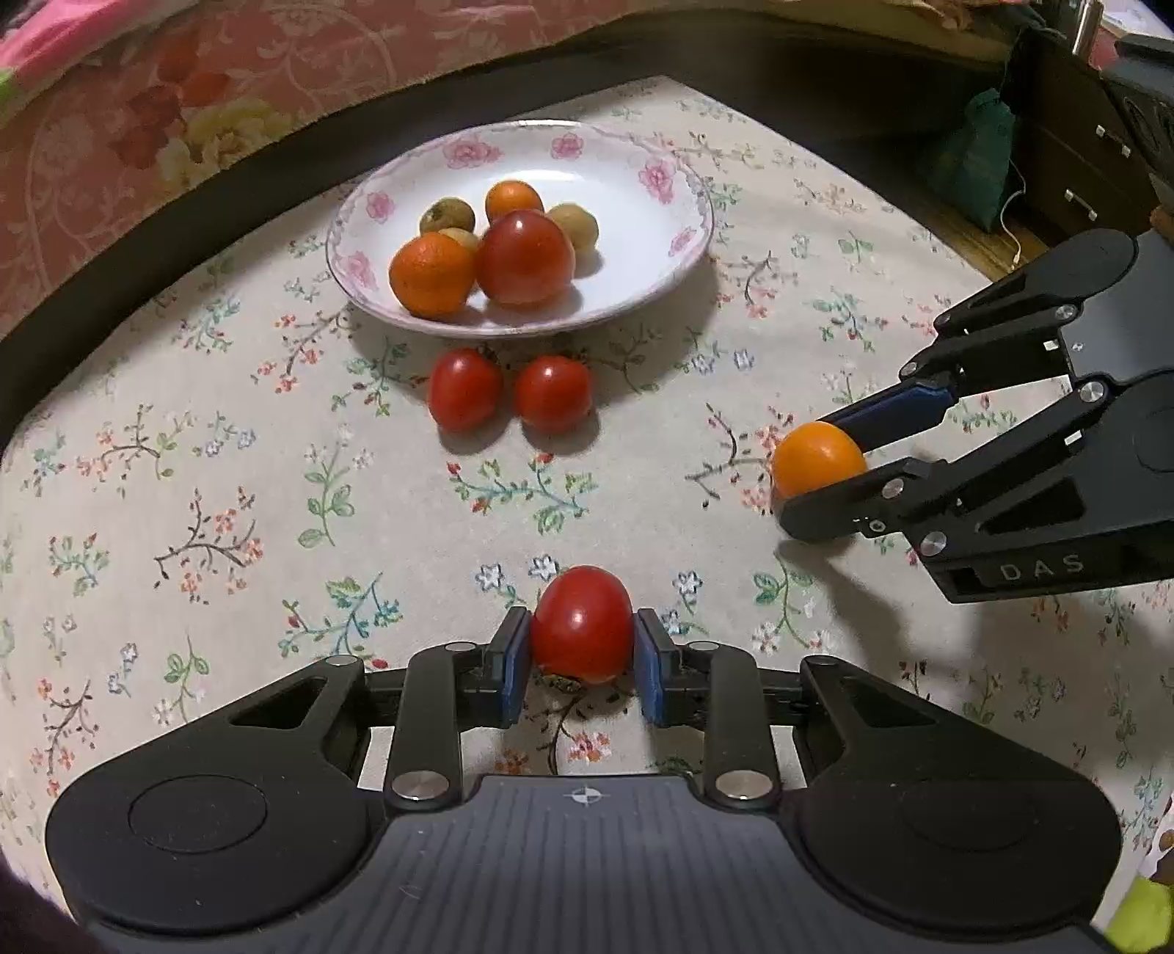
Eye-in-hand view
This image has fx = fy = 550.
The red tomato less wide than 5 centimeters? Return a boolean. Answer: True
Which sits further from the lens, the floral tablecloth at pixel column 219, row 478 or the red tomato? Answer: The floral tablecloth.
